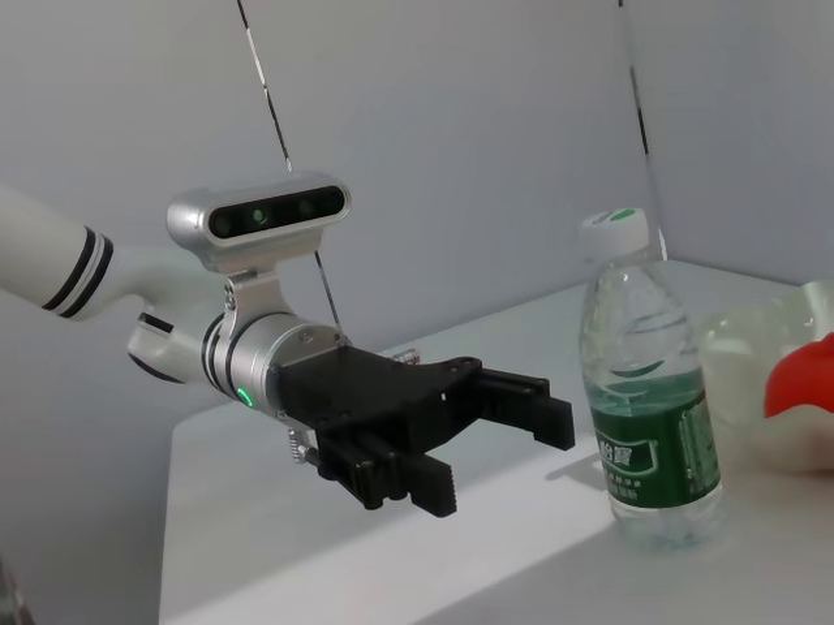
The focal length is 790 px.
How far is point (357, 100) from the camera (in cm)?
84.5
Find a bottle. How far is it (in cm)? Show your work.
Location: (639, 350)
Edges: (609, 212), (677, 549)
Size in the image = sqrt((677 - 609)^2 + (549 - 212)^2) = 344 px
Physical size: about 18.4 cm
Distance = focal length * physical size / size in the image = 790 * 18.4 / 344 = 42.3 cm
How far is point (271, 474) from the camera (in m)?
0.645
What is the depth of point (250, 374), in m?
0.387
